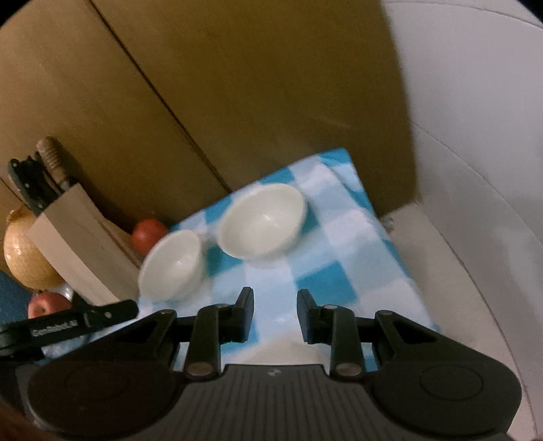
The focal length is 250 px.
**Of the two, pixel <356, 342> and pixel <272, 171>, which one is farther back?**
pixel <272, 171>

**Is the distance from the camera to pixel <320, 198> smaller than the distance from the camera to pixel <291, 143>?**
yes

**How far is pixel <109, 389> from pixel <370, 130> (m)?**
0.482 metres

**I want to know how far pixel <109, 389> is from the camera. Use m.**
0.040 metres

**What depth does the camera see pixel <471, 163> at (m)?**
0.291 metres

**Say the depth of pixel <370, 130>. Use m.**
0.411 metres

**Estimate the real-world distance between pixel <356, 342> and pixel <320, 198>. Use m.**
0.293 metres

